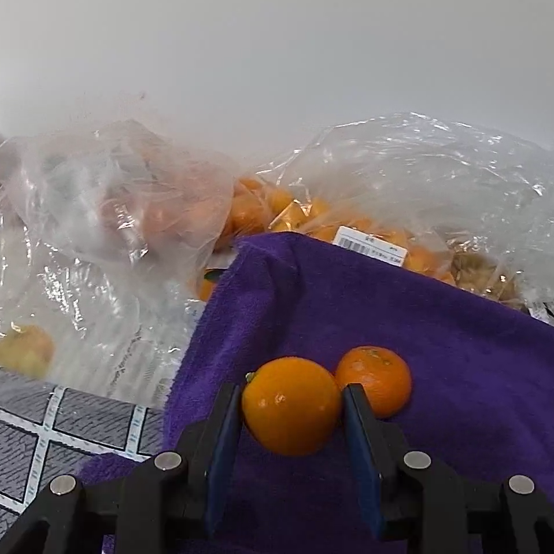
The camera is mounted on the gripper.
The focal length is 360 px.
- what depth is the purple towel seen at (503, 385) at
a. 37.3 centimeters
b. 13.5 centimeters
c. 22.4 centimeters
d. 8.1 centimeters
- c
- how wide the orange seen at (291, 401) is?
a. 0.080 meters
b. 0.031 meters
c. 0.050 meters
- b
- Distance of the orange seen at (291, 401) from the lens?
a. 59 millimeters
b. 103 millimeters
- b
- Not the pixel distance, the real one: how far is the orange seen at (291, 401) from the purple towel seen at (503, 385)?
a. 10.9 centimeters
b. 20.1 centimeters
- b
